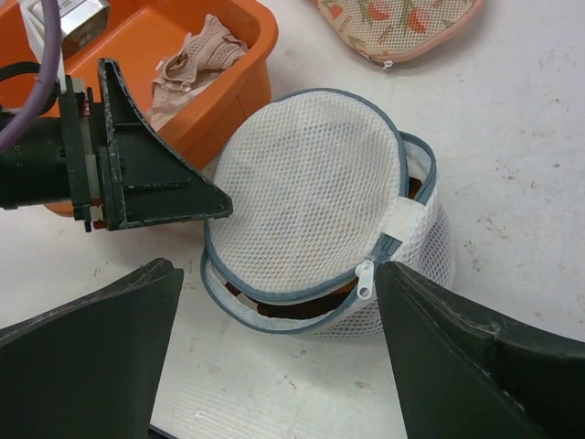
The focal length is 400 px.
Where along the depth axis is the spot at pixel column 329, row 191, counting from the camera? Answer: 27.4 cm
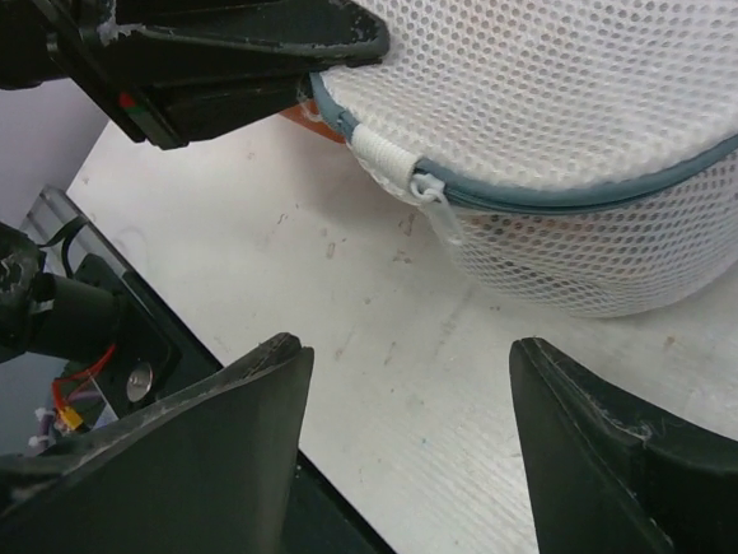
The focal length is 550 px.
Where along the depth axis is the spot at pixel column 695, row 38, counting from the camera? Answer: 13.7 cm
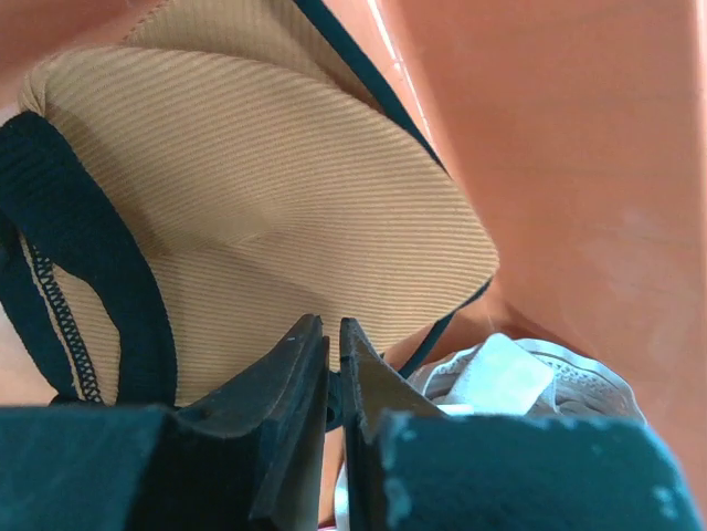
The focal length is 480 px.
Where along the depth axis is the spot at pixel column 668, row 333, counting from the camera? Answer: 18.7 cm
